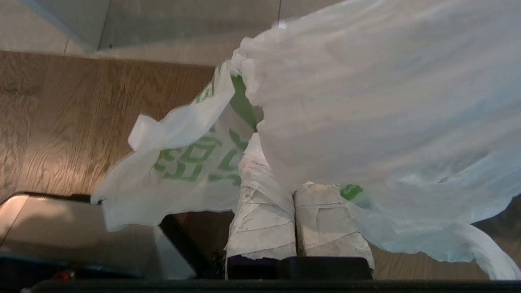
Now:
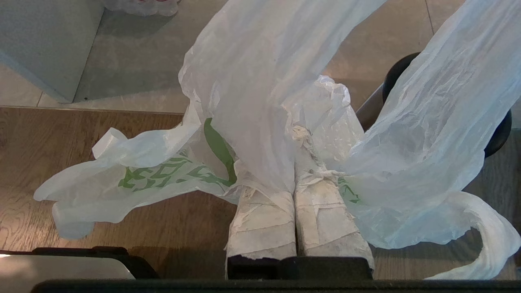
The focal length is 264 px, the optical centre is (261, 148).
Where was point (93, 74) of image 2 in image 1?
[117, 20]
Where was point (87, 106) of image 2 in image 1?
[112, 54]
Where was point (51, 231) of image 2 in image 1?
[86, 176]
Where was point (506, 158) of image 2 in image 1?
out of view
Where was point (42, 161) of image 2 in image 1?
[74, 109]
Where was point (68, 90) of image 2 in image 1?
[93, 36]
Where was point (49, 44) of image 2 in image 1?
out of view
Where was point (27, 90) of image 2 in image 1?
[54, 35]
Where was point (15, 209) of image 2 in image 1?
[54, 153]
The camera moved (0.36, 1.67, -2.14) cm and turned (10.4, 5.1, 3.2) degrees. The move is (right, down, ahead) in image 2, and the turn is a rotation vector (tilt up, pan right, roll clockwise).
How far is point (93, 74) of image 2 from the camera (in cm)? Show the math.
Match in image 1: (117, 20)
Lens distortion: small
With the camera's turn undone = (117, 20) rotated by (-10.4, -5.1, -3.2) degrees = (90, 78)
Disparity in y = 78 − 74 = 4 px, too small to triangulate
Depth by eye ≈ 80.4 cm
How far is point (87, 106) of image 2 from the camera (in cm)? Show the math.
Match in image 1: (112, 54)
Lens distortion: small
With the camera's turn undone = (112, 54) rotated by (-10.4, -5.1, -3.2) degrees = (83, 111)
Disparity in y = 111 − 106 = 5 px, too small to triangulate
Depth by eye ≈ 76.5 cm
